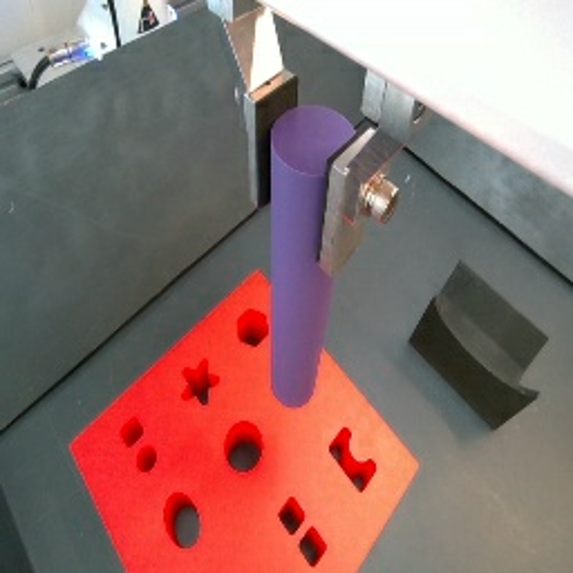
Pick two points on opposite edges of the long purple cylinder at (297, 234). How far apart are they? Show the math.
Physical size ≈ 15.5 cm
Edge pixels: (274, 392), (317, 107)
Size in the image = √((317 − 274)² + (392 − 107)²) = 288 px
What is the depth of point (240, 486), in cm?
30.8
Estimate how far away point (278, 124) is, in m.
0.14
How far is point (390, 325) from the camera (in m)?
0.45
